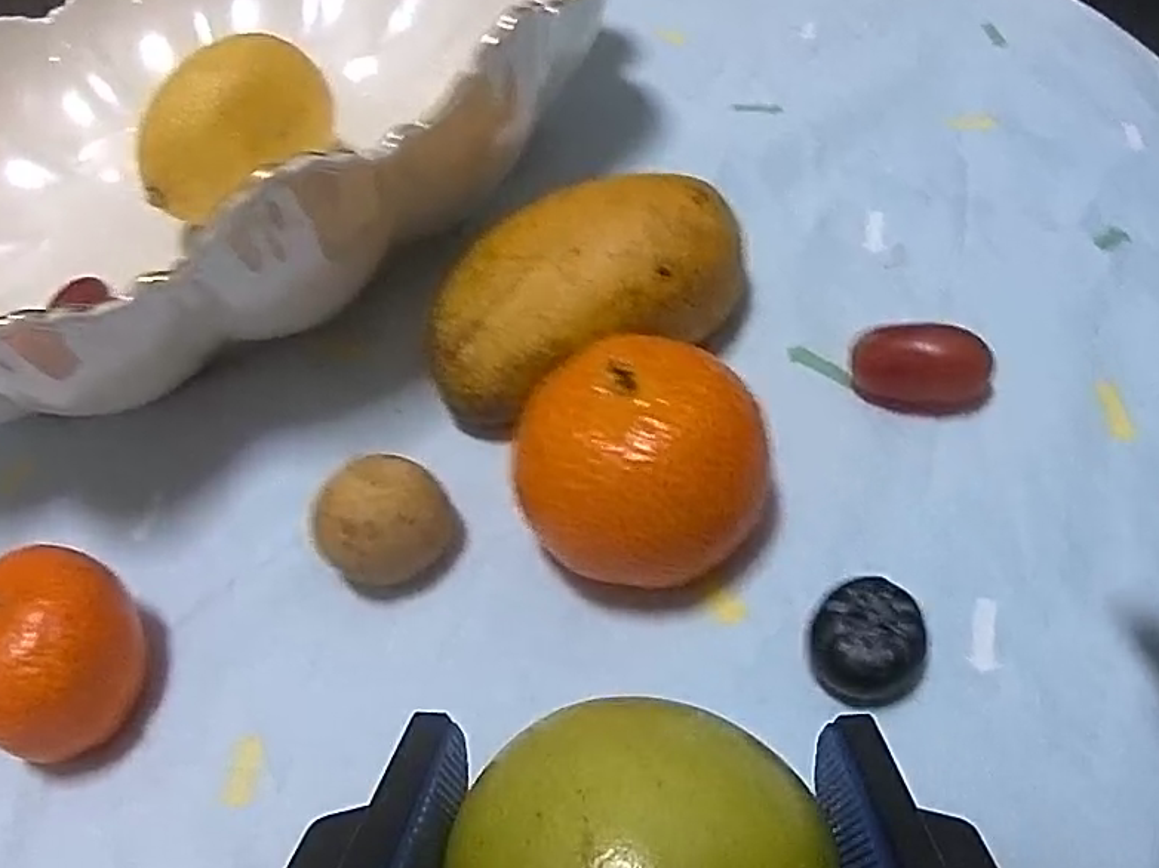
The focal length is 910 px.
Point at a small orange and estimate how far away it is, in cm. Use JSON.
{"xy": [638, 451], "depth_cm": 14.9}
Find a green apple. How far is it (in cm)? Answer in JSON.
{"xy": [638, 865], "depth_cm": 8.8}
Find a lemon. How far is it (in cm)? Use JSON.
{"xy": [243, 102], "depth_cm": 21.1}
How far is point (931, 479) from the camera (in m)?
0.18
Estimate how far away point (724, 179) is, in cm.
23.9
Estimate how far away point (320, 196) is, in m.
0.16
